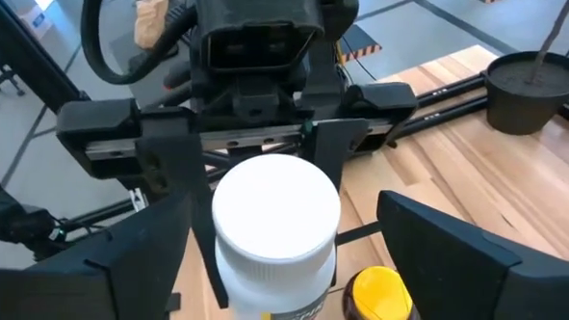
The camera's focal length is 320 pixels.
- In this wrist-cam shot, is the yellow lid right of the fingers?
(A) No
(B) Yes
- (B)
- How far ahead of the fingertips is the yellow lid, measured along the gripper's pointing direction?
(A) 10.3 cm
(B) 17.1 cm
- (A)
